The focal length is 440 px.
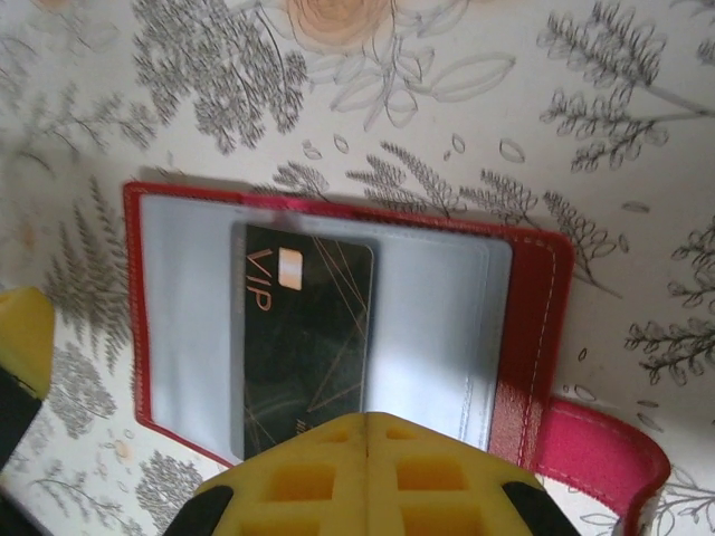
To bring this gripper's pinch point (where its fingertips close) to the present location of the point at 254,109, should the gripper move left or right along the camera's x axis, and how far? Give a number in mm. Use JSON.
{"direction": "left", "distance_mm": 35}

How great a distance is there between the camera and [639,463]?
99 mm

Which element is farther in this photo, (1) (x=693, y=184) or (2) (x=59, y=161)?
(2) (x=59, y=161)

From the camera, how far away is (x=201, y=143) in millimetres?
153

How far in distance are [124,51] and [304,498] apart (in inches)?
6.82

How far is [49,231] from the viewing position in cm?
21.5

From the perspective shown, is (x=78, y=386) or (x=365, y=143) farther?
(x=78, y=386)

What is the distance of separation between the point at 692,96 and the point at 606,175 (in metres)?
0.020

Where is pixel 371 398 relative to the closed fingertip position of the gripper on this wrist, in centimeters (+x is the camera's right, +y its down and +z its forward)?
(0.2, 0.3, 3.6)

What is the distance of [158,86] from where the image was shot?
0.523 ft

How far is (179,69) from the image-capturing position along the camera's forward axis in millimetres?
153

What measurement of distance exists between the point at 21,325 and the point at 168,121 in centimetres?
8.7

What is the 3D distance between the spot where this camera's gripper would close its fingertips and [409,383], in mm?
32

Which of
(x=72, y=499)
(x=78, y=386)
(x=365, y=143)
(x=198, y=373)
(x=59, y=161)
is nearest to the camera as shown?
(x=365, y=143)

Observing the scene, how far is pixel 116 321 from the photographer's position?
19.8cm

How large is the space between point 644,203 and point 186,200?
0.459 ft

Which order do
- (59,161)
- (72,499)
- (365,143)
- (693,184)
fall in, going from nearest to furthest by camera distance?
(693,184) → (365,143) → (59,161) → (72,499)

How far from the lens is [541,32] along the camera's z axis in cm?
9.6

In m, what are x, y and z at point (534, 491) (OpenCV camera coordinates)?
(0.024, 0.031, 0.061)

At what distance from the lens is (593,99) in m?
0.093

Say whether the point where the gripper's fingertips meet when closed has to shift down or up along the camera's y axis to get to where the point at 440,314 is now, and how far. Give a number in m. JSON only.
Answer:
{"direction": "up", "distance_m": 0.023}

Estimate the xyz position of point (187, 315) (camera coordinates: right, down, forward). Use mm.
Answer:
(-65, 18, 163)

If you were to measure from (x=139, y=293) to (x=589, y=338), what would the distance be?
15.6 cm

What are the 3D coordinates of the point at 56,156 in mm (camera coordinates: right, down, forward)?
(-142, -52, 201)

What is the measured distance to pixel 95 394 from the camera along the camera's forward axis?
0.719 feet

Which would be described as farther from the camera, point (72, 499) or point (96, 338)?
point (72, 499)

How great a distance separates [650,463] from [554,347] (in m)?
0.032
